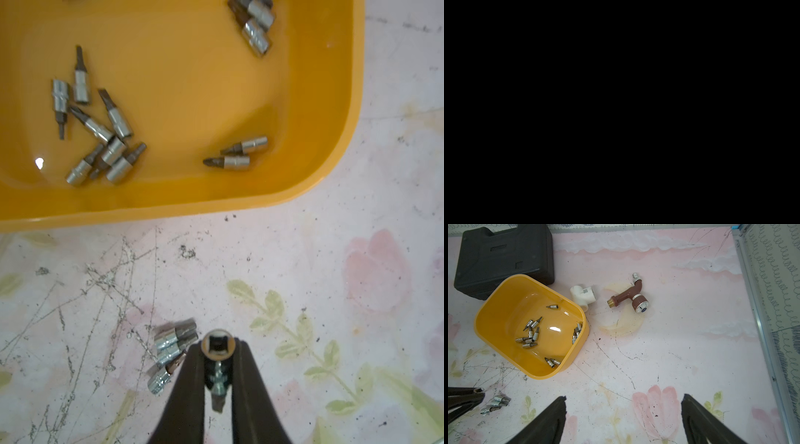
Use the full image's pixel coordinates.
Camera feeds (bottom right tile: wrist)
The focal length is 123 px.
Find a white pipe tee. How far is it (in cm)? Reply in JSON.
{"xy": [583, 295], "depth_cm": 31.1}
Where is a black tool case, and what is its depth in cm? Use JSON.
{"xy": [503, 256], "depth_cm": 32.0}
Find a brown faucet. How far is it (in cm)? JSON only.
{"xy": [629, 295], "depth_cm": 32.0}
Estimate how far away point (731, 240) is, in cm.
37.1
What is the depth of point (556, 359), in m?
0.307
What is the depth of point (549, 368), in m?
0.296
